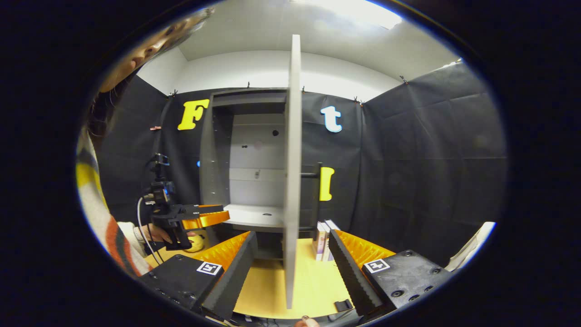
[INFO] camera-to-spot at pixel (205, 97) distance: 87.8 cm
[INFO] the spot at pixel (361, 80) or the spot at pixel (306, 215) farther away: the spot at pixel (361, 80)
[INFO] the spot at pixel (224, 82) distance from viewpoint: 102.5 cm
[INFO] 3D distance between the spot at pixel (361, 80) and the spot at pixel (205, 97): 165.9 cm
